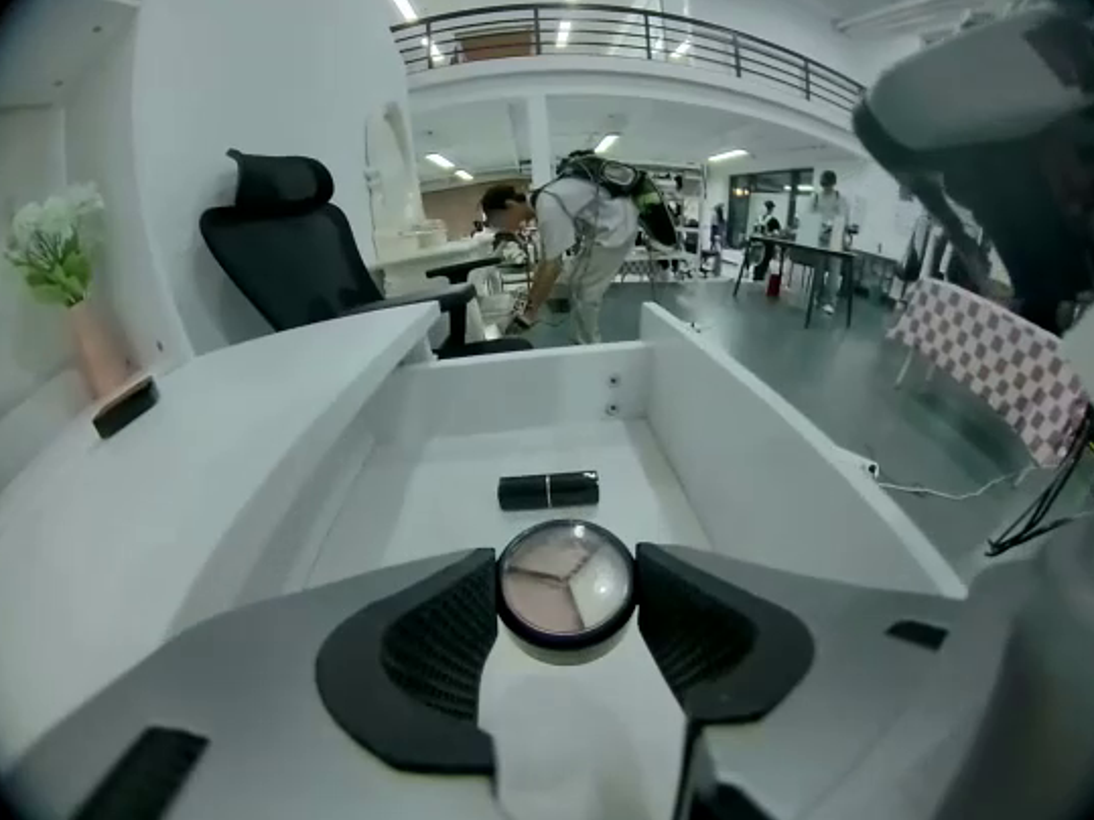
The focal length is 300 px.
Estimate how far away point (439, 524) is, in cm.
20.8
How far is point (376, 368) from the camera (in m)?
0.154
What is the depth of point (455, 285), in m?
0.438
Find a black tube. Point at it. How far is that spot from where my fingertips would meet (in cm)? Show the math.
Where the fingertips would meet: at (585, 545), depth ≈ 11.0 cm
Black tube: at (547, 490), depth ≈ 21.4 cm
Ahead = object depth − fingertip depth = 21.4 − 11.0 = 10.4 cm
Right of the fingertips ≈ -2.1 cm
Down from the fingertips ≈ 0.7 cm
Straight-line distance = √(ahead² + right² + down²) = √(10.4² + (-2.1)² + 0.7²) = 10.6 cm
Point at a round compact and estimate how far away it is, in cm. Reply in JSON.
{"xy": [567, 591], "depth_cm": 8.5}
